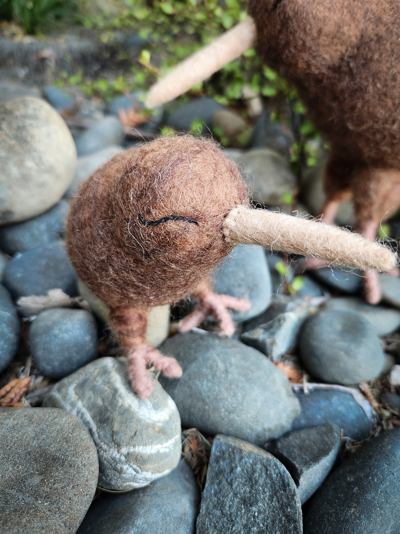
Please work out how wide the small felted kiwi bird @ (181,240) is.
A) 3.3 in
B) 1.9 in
A) 3.3 in
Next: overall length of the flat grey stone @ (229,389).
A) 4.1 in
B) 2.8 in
B) 2.8 in
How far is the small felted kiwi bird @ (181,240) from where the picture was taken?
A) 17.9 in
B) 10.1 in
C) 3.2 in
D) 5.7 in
D) 5.7 in
